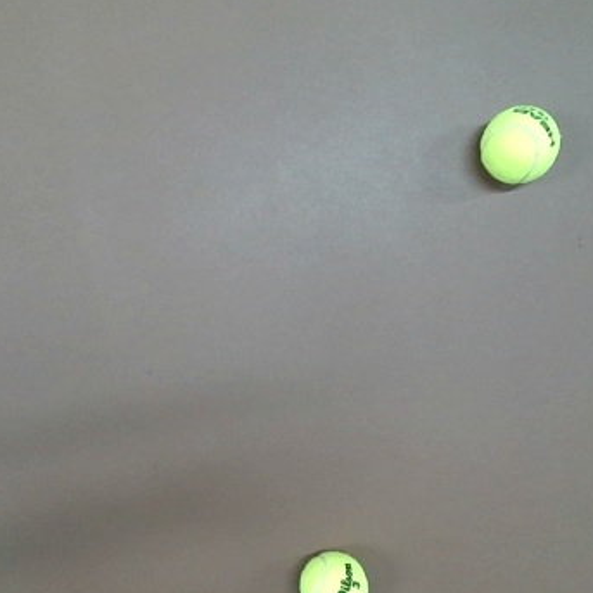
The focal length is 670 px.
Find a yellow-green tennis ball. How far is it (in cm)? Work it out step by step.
Location: (521, 142)
Opposite edges: (481, 145), (559, 145)
Apparent span = 559 − 481 = 78 px
Physical span ≈ 6.4 cm
Distance = focal length × physical span ÷ apparent span = 670 × 6.4 ÷ 78 = 55.0 cm
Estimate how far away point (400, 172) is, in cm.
62.9
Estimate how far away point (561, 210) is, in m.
0.632
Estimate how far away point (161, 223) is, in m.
0.642
